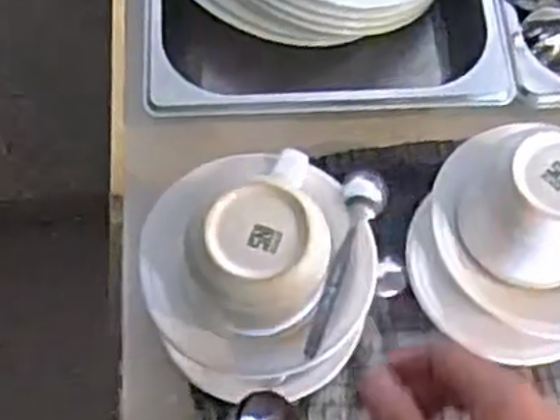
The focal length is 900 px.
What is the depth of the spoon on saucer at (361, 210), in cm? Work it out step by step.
Edges: (359, 170), (315, 356)
Actual size ≈ 11.6 cm
Size in the image = sqrt((359 - 315)^2 + (356 - 170)^2) = 191 px
Distance from the camera = focal length * actual size / size in the image = 900 * 11.6 / 191 = 54.7 cm
